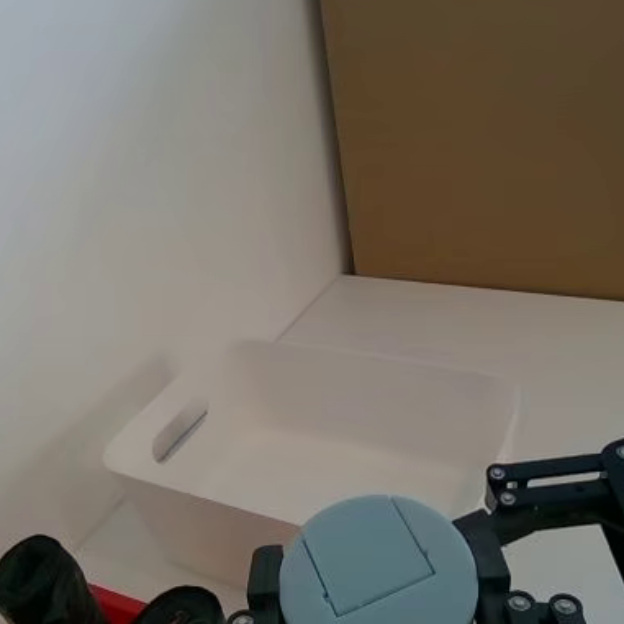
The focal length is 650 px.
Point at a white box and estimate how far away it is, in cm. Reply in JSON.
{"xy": [254, 443], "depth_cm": 66.3}
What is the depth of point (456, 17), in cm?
70.5
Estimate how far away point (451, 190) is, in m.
0.818
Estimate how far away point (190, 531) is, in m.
0.492
